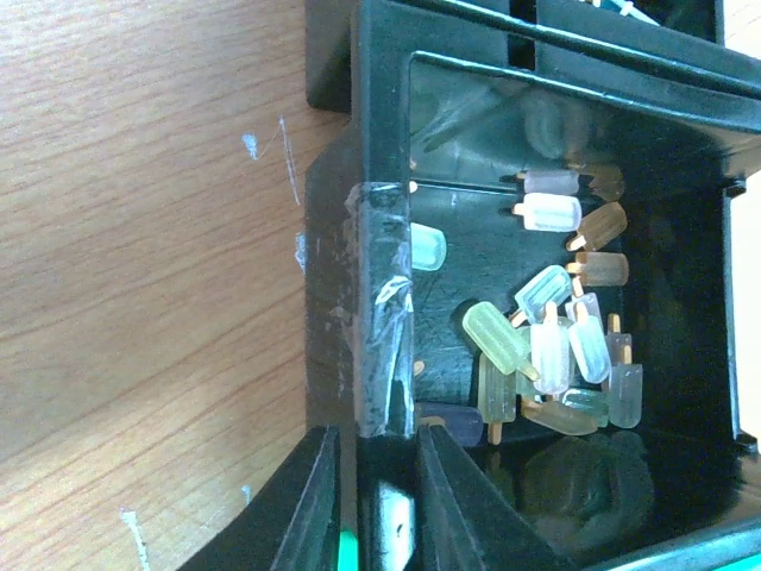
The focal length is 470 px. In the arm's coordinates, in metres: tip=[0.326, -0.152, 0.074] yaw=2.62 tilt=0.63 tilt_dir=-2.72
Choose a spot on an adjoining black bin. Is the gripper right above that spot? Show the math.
Adjoining black bin: pixel (442, 106)
Spot straight below the gripper: (379, 455)
Error right in the picture ≈ 0.022 m
Error up in the picture ≈ 0.082 m
Picture right, in the arm's axes = (cos(yaw), sin(yaw)) = (cos(2.62), sin(2.62)) = (-0.867, 0.498)
Picture up, in the arm's axes = (-sin(yaw), cos(yaw)) = (-0.498, -0.867)
Move = error right × picture right + error up × picture up = 0.022 × (-0.867, 0.498) + 0.082 × (-0.498, -0.867) = (-0.060, -0.060) m
Target = tip + move = (0.326, -0.152) + (-0.060, -0.060) = (0.266, -0.212) m
Distance to move = √((-0.060)² + (-0.060)²) = 0.085 m
Lined up (within 0.02 m)? 0.085 ≥ 0.02, so no
